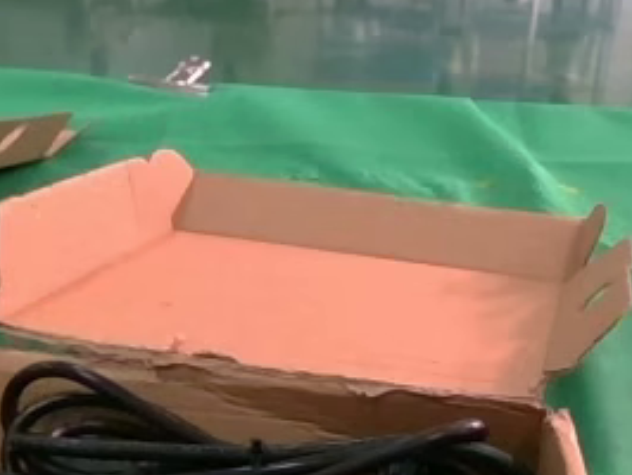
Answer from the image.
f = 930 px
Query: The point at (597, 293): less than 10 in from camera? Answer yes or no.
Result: No.
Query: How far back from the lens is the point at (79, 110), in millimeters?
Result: 720 mm, roughly.
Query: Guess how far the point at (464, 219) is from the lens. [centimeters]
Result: The depth is 50.2 cm.
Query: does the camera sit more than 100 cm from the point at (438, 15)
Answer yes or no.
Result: Yes.
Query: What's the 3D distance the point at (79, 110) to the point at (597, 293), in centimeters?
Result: I get 45.6 cm.
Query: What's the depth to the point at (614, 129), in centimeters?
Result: I'd say 67.7 cm.
